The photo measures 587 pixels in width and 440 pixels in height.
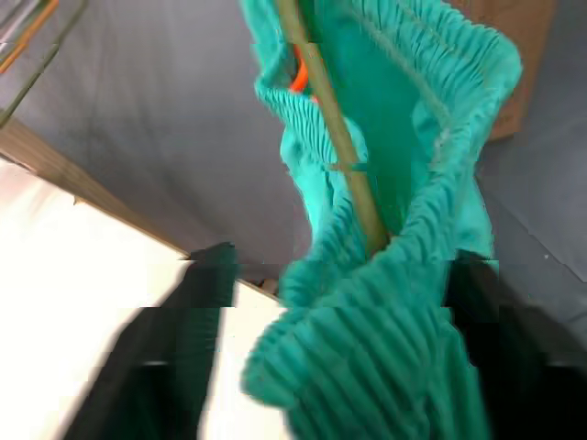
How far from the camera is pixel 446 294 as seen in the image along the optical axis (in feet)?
0.27

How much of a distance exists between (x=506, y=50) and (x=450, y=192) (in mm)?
54

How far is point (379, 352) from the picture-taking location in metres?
0.07

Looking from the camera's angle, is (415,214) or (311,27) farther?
(311,27)

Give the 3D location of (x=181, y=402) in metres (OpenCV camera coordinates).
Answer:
(-0.020, 0.034, 0.066)

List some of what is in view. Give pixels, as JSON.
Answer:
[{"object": "wire hanger", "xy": [335, 137]}]

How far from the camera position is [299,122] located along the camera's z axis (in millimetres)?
133

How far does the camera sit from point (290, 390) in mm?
63

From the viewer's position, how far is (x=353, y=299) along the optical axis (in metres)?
0.07

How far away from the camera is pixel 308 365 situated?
64 millimetres

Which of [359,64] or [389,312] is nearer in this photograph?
[389,312]

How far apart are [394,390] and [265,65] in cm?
13.4

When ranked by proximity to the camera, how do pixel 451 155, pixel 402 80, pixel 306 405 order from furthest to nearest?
pixel 402 80, pixel 451 155, pixel 306 405

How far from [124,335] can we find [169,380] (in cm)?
1.3

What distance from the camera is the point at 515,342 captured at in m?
0.07

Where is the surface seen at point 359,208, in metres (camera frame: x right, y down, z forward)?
(0.018, -0.003, 0.094)

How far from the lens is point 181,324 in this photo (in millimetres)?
70
